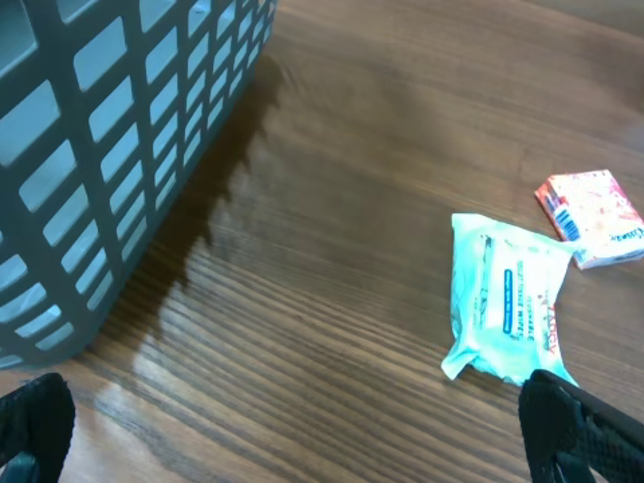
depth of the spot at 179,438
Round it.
The spot at 179,438 sits about 23 cm away.
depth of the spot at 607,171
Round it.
The spot at 607,171 sits about 37 cm away.
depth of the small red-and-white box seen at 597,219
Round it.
The small red-and-white box seen at 597,219 sits about 33 cm away.
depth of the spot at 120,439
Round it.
The spot at 120,439 sits about 22 cm away.
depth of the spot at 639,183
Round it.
The spot at 639,183 sits about 40 cm away.
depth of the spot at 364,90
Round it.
The spot at 364,90 sits about 41 cm away.
